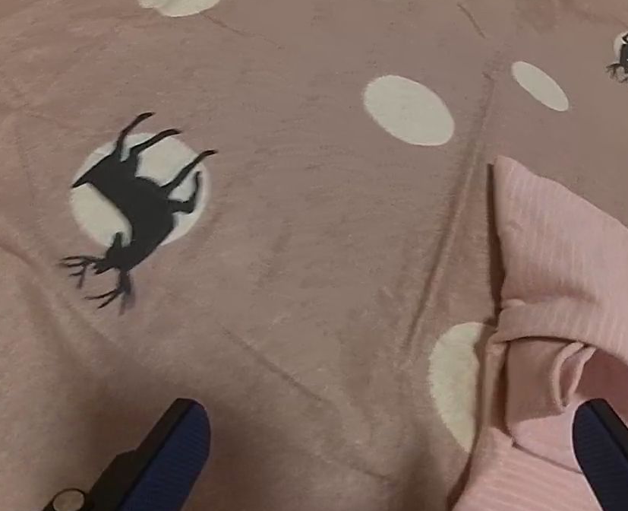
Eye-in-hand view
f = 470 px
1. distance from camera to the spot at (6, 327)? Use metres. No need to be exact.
about 0.16 metres
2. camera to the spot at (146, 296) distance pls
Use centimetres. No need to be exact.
about 19 centimetres
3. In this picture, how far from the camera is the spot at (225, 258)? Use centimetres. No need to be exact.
about 21 centimetres
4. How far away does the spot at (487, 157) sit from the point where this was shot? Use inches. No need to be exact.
about 12 inches
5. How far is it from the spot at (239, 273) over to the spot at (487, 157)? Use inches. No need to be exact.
about 8 inches
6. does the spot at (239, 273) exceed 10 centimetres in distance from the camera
yes
